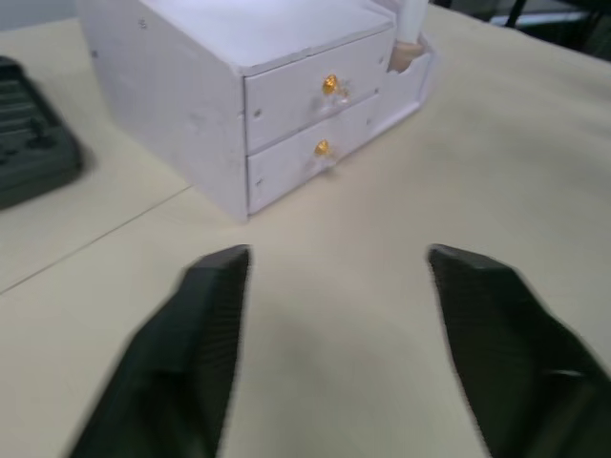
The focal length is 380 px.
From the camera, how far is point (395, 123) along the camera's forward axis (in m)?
0.397

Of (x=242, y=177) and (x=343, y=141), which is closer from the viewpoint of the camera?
(x=242, y=177)

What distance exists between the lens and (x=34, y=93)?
1.137ft

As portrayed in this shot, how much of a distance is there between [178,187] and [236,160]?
0.313 feet

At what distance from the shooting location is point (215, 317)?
66 mm

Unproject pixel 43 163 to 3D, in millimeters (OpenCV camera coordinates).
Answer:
(-201, -49, 288)

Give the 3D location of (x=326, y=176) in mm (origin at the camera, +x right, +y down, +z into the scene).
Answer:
(20, -44, 336)

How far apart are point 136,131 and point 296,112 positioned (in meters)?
0.165

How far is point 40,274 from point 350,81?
0.261 metres

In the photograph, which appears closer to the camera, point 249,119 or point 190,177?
point 249,119

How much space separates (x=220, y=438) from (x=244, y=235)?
21.7cm

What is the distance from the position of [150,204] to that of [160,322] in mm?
265

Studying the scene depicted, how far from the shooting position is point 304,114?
26.7 cm

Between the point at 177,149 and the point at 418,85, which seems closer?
the point at 177,149

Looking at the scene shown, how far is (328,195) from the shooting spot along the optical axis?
1.052 feet

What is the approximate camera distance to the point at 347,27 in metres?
0.273

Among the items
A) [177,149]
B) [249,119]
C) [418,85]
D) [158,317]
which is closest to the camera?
[158,317]

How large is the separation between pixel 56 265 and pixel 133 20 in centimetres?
17.5

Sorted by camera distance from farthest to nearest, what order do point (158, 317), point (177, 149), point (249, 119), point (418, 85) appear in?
point (418, 85) → point (177, 149) → point (249, 119) → point (158, 317)

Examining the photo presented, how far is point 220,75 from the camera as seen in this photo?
0.214 m

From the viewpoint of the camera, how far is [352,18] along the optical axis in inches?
11.27

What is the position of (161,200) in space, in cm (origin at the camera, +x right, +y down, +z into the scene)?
(-11.7, -2.1, 30.8)

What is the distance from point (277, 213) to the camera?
30.2 centimetres
